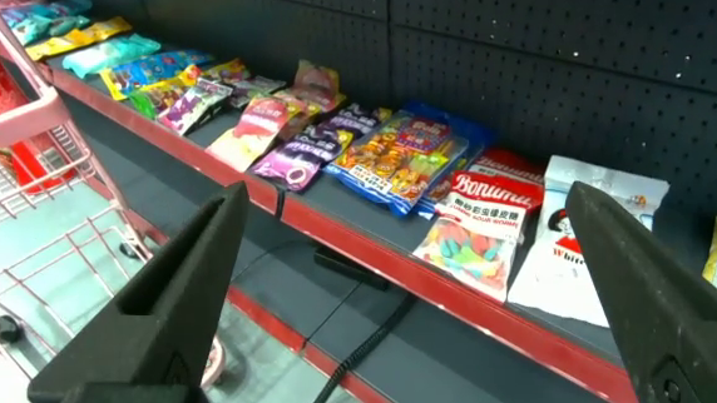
(1) What depth does the camera see the surface at x=141, y=125 at, in centimeters? Number only.
Solution: 87.9
(2) How far would I have to move to get from the surface at x=311, y=160 to the surface at x=141, y=125 in a straight line, in centimeters? Number only.
Solution: 43.1
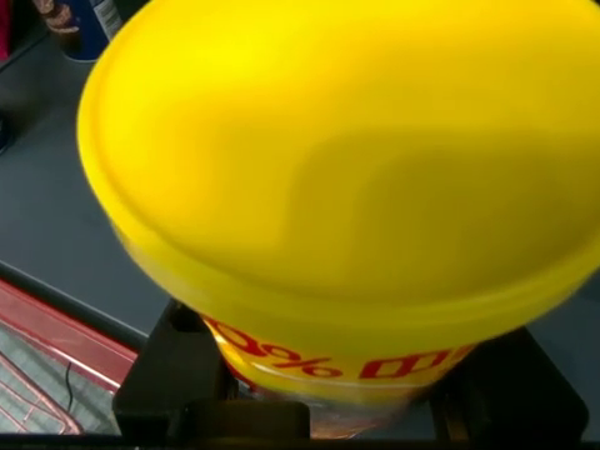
(3) What depth does the camera see the surface at x=106, y=243 at, in centimeters? Number only.
Solution: 27.6
(4) How far would I have to move to get from the surface at x=546, y=333 to the surface at x=109, y=363 in a straight line, in centimeters? Number only.
Solution: 26.3
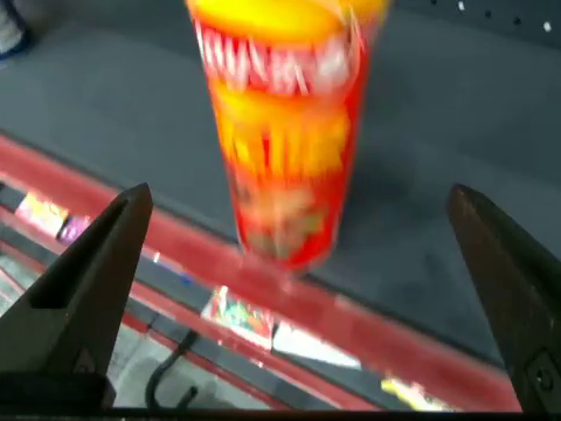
(5) What depth does the camera see the surface at x=229, y=379 at, in centimeters? Number only.
Solution: 99.1
(6) How far would I have to move to get from the surface at x=126, y=356 to the surface at x=558, y=88 in a straight line, in centimeters? Number only.
Solution: 114.3
